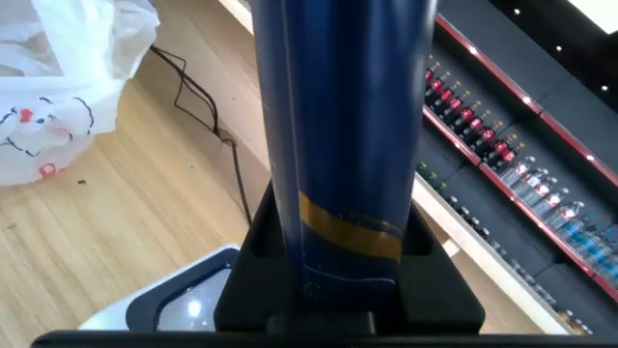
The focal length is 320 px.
> The spot at pixel x=199, y=292 closer than the spot at pixel x=529, y=60?
Yes.
> distance the spot at pixel x=48, y=85 and the spot at pixel x=519, y=185
80.3 inches.
> What depth would a depth sensor at the camera report for the spot at pixel x=48, y=85?
9.2 inches.
